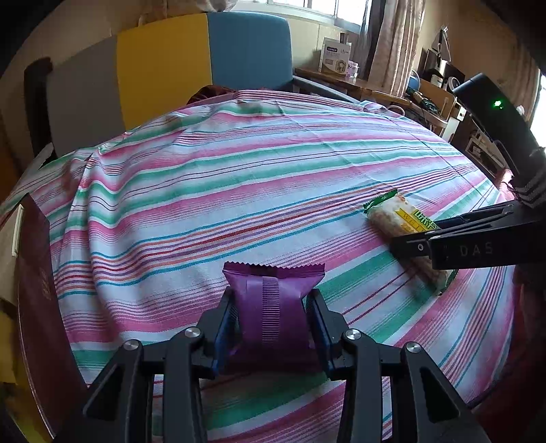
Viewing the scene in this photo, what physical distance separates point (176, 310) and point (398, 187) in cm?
27.4

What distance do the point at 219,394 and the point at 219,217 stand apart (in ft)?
0.424

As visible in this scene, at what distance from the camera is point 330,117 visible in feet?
1.190

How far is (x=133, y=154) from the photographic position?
0.779 feet

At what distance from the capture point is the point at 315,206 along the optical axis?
187 millimetres

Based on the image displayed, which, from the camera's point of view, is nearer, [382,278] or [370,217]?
[382,278]

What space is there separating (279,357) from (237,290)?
0.040 m

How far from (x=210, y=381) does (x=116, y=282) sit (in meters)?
0.095

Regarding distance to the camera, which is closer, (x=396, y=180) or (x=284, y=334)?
(x=284, y=334)

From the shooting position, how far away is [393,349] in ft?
0.223

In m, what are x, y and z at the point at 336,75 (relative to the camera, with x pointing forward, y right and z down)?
(0.869, 0.364, -0.917)

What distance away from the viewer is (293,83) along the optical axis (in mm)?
777

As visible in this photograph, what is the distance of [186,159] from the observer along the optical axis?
0.222 m

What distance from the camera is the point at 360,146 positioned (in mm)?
294

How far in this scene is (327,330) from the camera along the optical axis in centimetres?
7.8

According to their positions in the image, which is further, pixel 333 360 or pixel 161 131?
pixel 161 131

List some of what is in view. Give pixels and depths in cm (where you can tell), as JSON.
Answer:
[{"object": "striped tablecloth", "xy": [205, 190], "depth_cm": 18.8}, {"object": "wooden desk", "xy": [341, 81], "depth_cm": 72.6}, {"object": "dark red flat box", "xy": [34, 290]}, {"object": "purple snack packet", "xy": [270, 273], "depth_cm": 10.7}]

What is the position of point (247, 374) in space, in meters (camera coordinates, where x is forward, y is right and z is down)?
(0.094, -0.013, 0.073)
